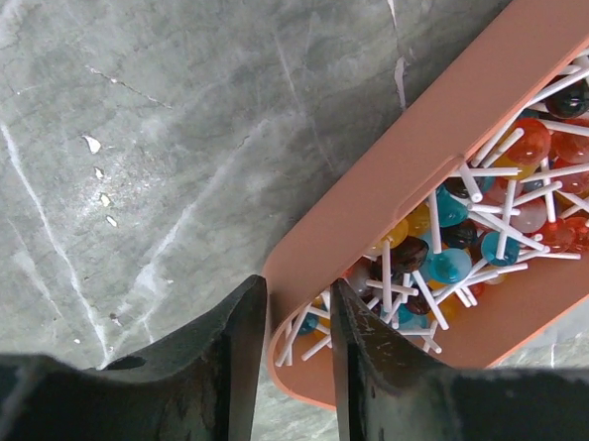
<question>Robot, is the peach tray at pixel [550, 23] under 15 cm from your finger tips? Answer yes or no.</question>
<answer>Yes</answer>
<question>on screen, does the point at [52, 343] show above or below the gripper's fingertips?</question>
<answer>Below</answer>
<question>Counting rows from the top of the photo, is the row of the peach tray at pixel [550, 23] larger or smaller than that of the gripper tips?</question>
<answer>Smaller</answer>
